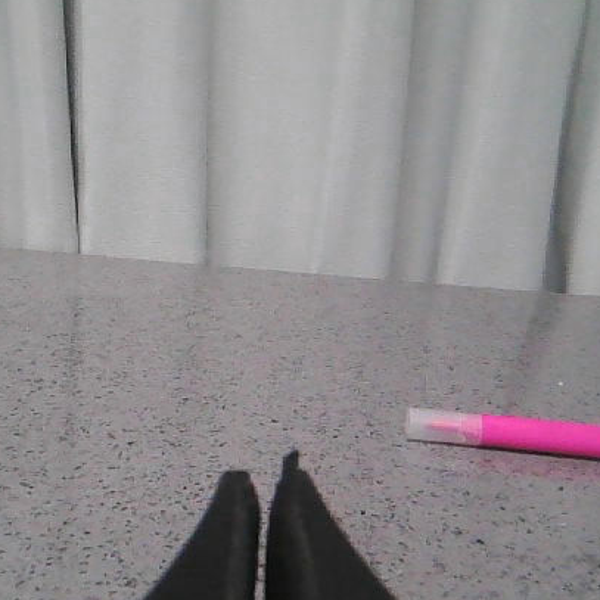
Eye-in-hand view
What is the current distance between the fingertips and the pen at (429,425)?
0.252 meters
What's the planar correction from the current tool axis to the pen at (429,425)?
0.082 meters right, then 0.102 meters down
